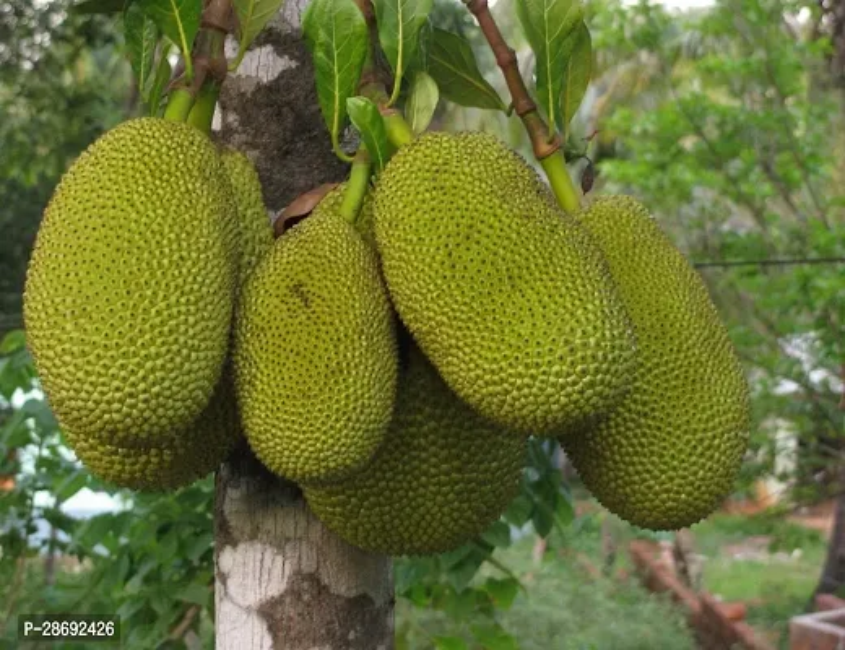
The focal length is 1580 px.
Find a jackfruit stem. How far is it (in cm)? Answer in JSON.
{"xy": [356, 186], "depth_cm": 158.7}
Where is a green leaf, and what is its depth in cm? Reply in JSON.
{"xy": [576, 73], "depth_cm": 169.7}
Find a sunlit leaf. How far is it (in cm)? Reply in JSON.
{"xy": [460, 72], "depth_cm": 175.0}
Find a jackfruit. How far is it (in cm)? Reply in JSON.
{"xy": [668, 385], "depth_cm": 153.1}
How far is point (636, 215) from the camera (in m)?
1.626
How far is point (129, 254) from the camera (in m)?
1.397
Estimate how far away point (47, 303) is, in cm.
139.8
